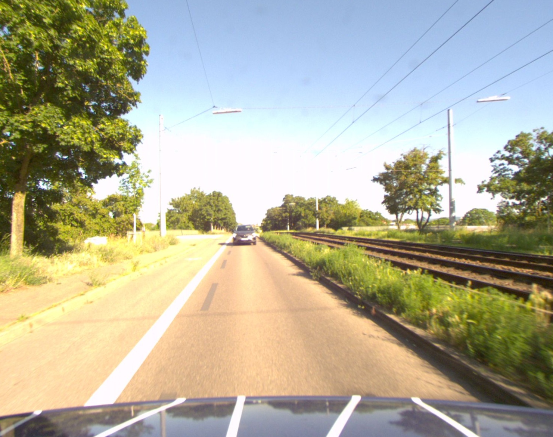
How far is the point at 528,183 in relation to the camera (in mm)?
30407

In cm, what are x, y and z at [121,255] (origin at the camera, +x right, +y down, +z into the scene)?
(-700, 166, 1447)

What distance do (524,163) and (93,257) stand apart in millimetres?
40364

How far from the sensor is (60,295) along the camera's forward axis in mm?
7572

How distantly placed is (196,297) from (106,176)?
5492mm

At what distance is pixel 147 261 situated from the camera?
14857 mm

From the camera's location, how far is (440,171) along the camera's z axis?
34.4m

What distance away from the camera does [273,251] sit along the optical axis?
20318mm

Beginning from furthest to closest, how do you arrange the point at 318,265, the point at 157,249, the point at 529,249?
the point at 157,249, the point at 529,249, the point at 318,265

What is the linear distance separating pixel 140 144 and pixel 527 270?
37.2ft

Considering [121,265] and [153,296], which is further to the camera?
[121,265]

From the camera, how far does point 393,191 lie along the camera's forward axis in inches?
1586

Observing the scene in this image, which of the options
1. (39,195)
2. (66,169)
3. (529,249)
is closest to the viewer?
(66,169)

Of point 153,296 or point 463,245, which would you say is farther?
point 463,245

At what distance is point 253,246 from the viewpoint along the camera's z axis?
2559 centimetres

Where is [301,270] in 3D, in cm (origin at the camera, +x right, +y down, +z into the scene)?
(78, 183, 1198)

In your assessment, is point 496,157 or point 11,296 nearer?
point 11,296

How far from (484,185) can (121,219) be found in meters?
34.7

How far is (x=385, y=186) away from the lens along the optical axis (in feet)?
133

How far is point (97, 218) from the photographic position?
30.0 meters

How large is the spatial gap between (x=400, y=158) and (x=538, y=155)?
12.7m

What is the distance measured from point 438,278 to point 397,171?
2895 cm

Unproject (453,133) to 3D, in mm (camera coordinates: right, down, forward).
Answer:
(15101, -7307, 31590)
